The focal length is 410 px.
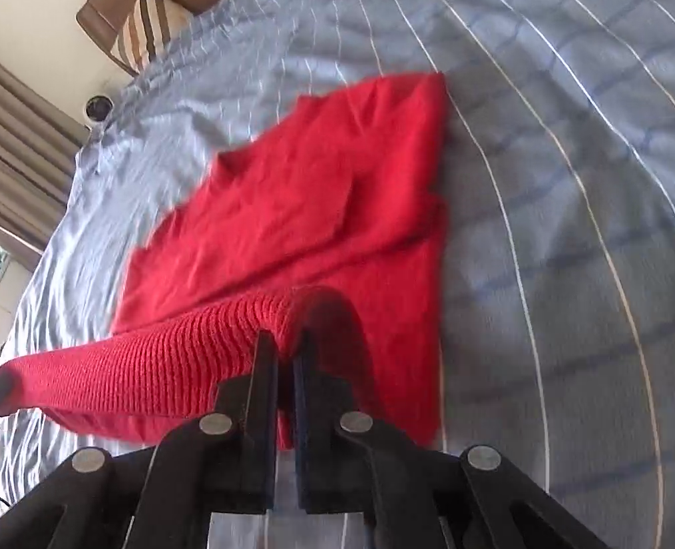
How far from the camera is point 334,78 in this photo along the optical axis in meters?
0.41

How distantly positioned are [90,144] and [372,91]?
1.30 m

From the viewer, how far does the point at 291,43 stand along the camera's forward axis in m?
0.59

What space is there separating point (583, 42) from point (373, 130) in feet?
0.60

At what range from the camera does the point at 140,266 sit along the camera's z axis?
458 millimetres

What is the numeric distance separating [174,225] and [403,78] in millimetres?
321

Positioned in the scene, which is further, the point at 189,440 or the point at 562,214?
the point at 562,214

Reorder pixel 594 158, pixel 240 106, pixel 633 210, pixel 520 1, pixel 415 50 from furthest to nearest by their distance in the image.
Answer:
pixel 240 106
pixel 415 50
pixel 520 1
pixel 594 158
pixel 633 210

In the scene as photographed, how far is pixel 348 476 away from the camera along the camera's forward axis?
0.07 m

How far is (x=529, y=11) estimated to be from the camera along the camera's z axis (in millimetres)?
257

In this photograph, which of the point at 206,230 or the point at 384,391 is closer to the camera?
the point at 384,391

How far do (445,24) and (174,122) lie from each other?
67.7cm

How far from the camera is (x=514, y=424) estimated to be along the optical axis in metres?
0.16

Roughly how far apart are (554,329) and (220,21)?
135.9 centimetres

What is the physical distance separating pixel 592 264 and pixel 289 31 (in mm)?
683

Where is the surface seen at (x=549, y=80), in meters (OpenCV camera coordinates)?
(0.155, -0.131, 0.239)

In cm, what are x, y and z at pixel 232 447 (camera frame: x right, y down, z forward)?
(-2.1, 3.6, 7.8)

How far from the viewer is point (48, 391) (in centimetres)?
20.4

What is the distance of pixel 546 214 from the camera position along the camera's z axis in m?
0.20

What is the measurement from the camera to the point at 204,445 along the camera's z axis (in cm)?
7.3

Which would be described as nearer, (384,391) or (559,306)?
(559,306)

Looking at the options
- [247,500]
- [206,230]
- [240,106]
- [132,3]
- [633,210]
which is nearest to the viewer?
[247,500]

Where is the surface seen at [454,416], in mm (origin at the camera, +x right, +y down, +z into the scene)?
(54, 65, 175)
